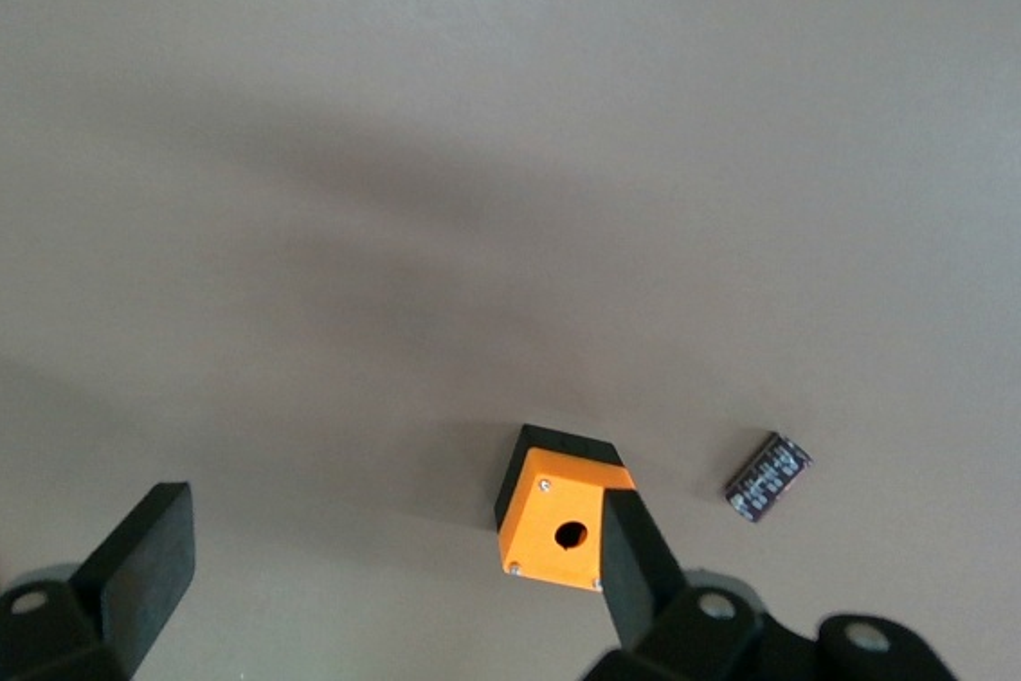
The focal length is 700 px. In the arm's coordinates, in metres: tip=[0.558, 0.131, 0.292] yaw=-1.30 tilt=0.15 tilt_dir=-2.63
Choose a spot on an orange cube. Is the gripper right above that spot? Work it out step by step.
Orange cube: at (564, 526)
Spot straight below the gripper: (410, 224)
Offset right in the picture ≈ 0.096 m
Offset up in the picture ≈ -0.199 m
Picture right, in the arm's axes = (cos(yaw), sin(yaw)) = (cos(-1.30), sin(-1.30)) = (0.267, -0.964)
Picture up, in the arm's axes = (-sin(yaw), cos(yaw)) = (0.964, 0.267)
Move = offset right * picture right + offset up * picture up = 0.096 * (0.267, -0.964) + (-0.199) * (0.964, 0.267) = (-0.166, -0.146) m
Target = tip + move = (0.558, 0.131) + (-0.166, -0.146) = (0.392, -0.015) m
Length of the move = sqrt((-0.166)^2 + (-0.146)^2) = 0.221 m
Lined up (within 0.02 m)? 0.221 >= 0.02, so no
